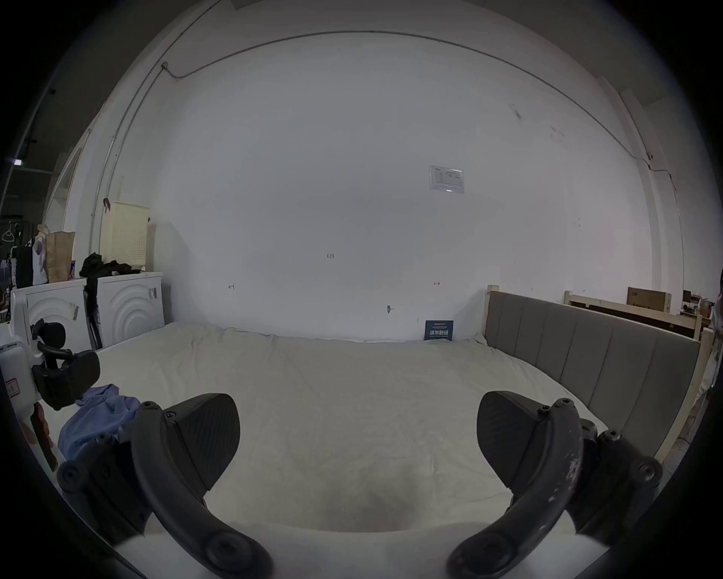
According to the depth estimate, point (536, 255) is 115.4 centimeters from the camera.
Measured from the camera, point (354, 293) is 119.1 centimeters away.
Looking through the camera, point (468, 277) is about 117.8 centimeters away.
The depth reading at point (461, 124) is 107.3 centimeters.
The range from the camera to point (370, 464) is 34.6 centimeters.
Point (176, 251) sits 117.9 centimeters from the camera.
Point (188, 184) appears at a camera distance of 112.9 centimeters.
